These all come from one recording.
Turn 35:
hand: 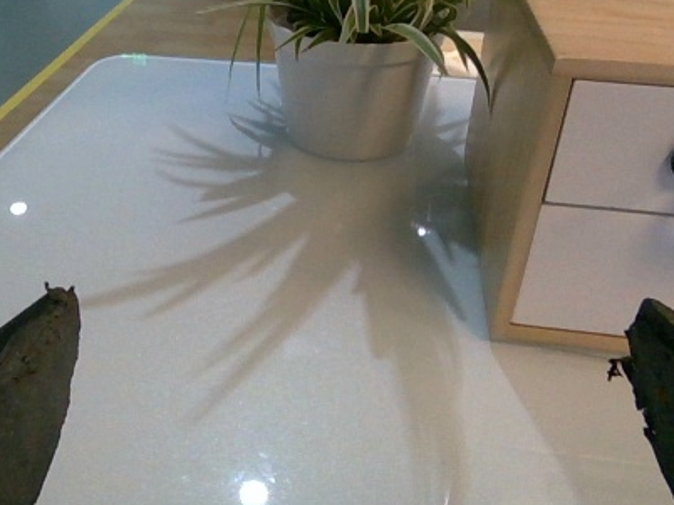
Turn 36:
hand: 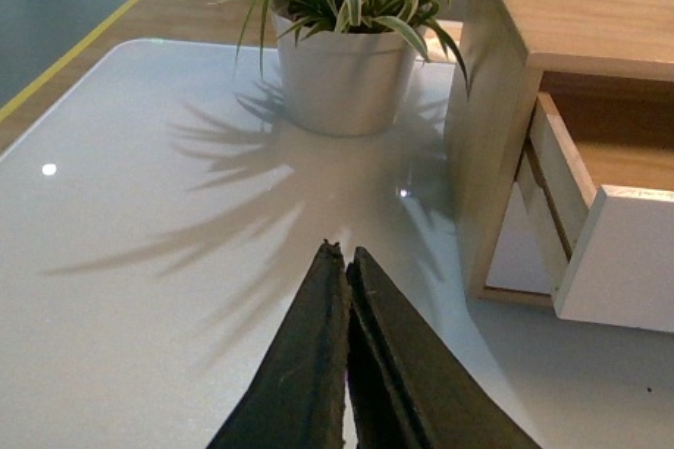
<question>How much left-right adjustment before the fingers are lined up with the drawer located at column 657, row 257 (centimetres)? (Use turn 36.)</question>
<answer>15.7 cm to the right.</answer>
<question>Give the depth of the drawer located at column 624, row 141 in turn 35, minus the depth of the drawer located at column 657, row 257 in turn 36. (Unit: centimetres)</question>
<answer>11.0 cm.</answer>
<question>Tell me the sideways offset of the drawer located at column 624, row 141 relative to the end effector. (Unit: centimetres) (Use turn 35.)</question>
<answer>17.9 cm to the right.</answer>
